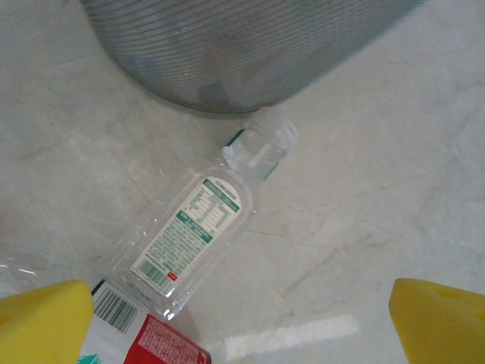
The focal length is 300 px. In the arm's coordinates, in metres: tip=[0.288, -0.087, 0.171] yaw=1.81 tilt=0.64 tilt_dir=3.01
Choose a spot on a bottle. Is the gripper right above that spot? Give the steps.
Bottle: pixel (161, 263)
Where the gripper would land: (200, 261)
Gap right in the image ≈ -0.024 m
Gap up in the image ≈ 0.000 m
Image right, in the arm's axes = (cos(yaw), sin(yaw)) = (cos(1.81), sin(1.81)) = (-0.237, 0.972)
Image up, in the arm's axes = (-sin(yaw), cos(yaw)) = (-0.972, -0.237)
Move = gap right × image right + gap up × image up = -0.024 × (-0.237, 0.972) + 0.000 × (-0.972, -0.237) = (0.006, -0.023) m
New position = tip + move = (0.288, -0.087) + (0.006, -0.023) = (0.294, -0.110) m
Length of the move = √(0.006² + (-0.023)²) = 0.024 m
Lined up (within 0.02 m)? 0.024 ≥ 0.02, so no
